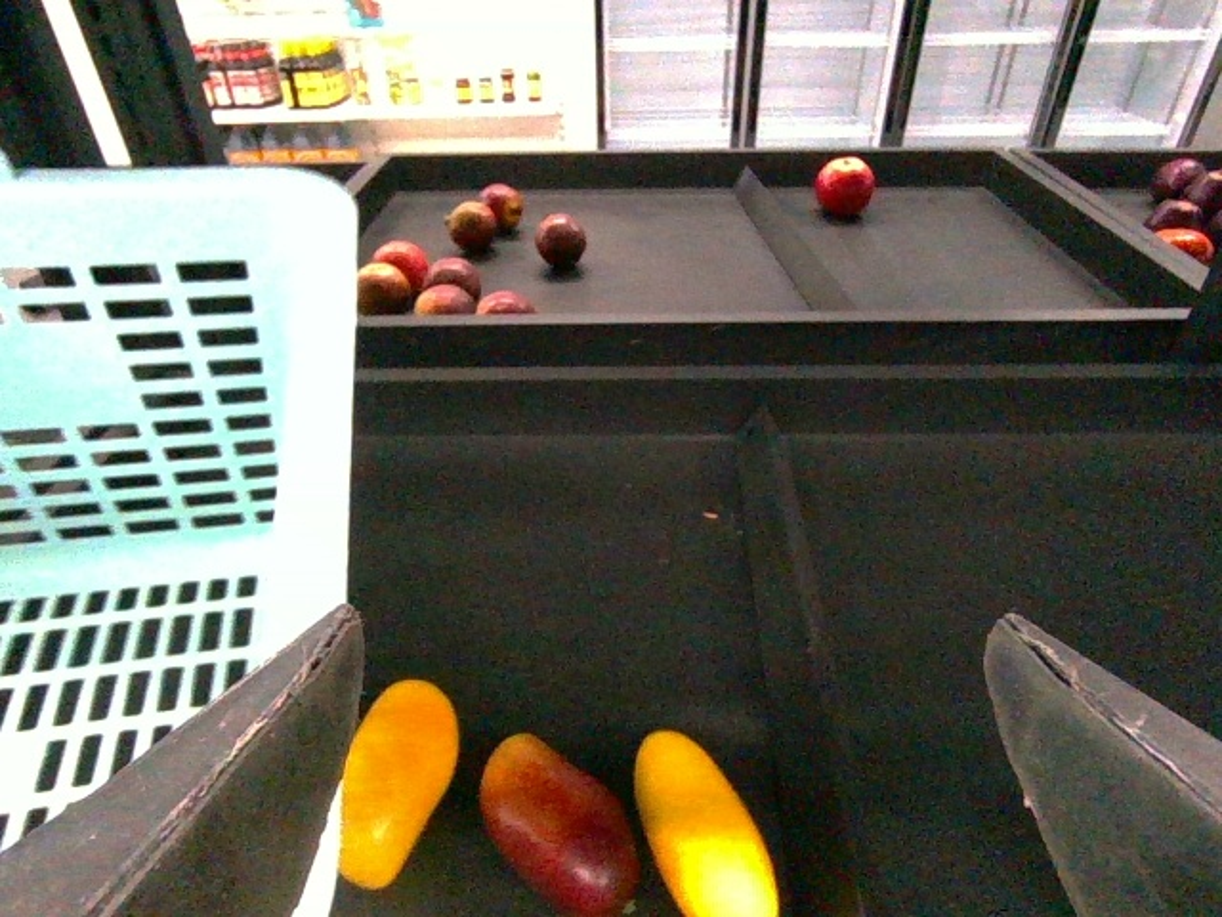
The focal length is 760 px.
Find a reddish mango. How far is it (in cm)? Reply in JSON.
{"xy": [558, 828], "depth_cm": 42.1}
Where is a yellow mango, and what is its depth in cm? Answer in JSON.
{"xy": [705, 831], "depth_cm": 42.0}
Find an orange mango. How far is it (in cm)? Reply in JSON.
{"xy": [398, 780], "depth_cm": 43.1}
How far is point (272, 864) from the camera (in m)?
0.079
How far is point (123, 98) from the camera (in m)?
0.705
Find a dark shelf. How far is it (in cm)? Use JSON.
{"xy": [575, 554], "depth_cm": 67.0}
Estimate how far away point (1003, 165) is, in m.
1.387
